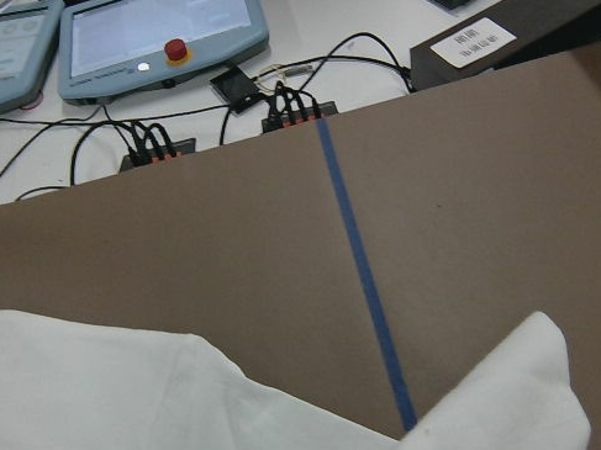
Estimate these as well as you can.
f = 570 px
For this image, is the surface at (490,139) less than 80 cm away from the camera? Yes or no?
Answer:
Yes.
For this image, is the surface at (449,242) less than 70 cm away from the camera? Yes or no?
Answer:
Yes.
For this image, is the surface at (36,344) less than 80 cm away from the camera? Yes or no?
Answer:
Yes.
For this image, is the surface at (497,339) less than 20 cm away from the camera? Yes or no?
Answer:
No.
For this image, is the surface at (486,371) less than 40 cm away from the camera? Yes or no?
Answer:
Yes.
